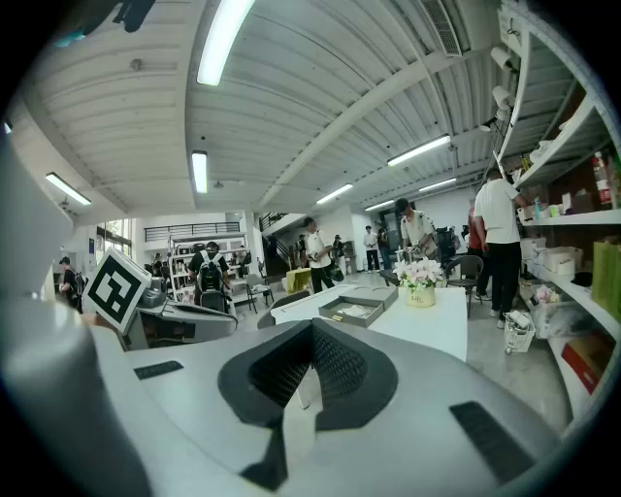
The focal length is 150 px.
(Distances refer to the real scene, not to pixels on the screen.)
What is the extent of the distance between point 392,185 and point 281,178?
11.866 ft

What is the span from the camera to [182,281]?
2.897 meters

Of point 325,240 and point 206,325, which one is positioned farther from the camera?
point 325,240

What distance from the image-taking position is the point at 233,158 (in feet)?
7.054

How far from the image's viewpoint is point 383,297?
0.567 m

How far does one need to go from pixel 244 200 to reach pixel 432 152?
16.413ft

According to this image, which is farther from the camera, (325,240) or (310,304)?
(325,240)

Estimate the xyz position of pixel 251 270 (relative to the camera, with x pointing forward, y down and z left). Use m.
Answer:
(3.946, 0.594, 1.663)

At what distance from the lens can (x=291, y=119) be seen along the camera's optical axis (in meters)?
1.620

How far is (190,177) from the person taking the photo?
204.5 centimetres

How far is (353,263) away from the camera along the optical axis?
5430 mm

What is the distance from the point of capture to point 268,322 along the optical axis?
0.824 m

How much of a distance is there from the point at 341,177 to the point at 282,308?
3631mm

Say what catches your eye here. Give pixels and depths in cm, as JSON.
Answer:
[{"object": "container", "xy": [358, 310], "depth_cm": 57.9}]

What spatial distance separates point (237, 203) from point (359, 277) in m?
4.470

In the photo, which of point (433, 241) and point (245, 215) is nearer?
point (433, 241)

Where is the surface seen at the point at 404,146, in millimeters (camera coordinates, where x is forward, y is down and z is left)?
(2325, -2083, -1877)

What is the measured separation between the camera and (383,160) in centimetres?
287.9
